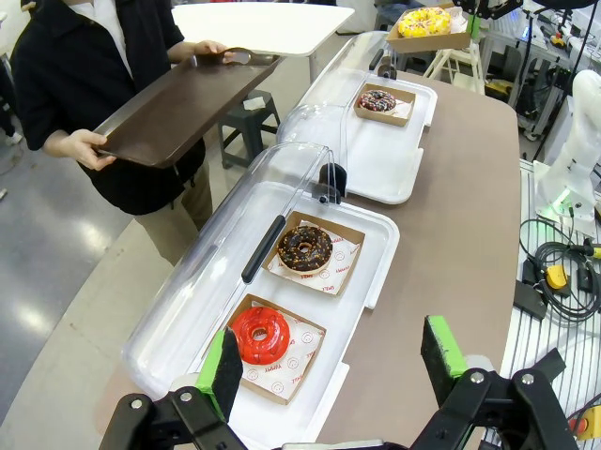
**Question:** Estimate how far from the lens the red donut at pixel <260, 335> is. Report lengths in centimeters.
**Answer:** Around 51.6 cm

**Question:** For this image, determine the depth of the spot at pixel <267, 150>. Report lengths in centimeters.
**Answer:** Around 77.1 cm

**Question:** Tell me the distance between the camera and the spot at pixel <163, 51>. Report lengths in centimeters.
**Answer:** Around 62.6 cm

**Question:** How far is the spot at pixel <86, 288> away from the red donut at pixel <260, 335>? Report lengths in centimeters.
**Answer:** Around 151.8 cm

**Question:** Is the separation between the spot at pixel <292, 82> and the camera under 100 cm? Write 1 for yes and 0 for no.
**Answer:** 0

**Question:** Is the spot at pixel <86, 288> more remote from the camera than the spot at pixel <489, 33>? Write 1 for yes and 0 for no.
**Answer:** 0

**Question:** Find the distance between the spot at pixel <392, 365> and the camera. Report lengths in centimeters.
**Answer:** Around 49.9 cm

**Question:** Find the distance between the spot at pixel <13, 330> and the camera. Report lengths in centimeters.
**Answer:** Around 139.5 cm

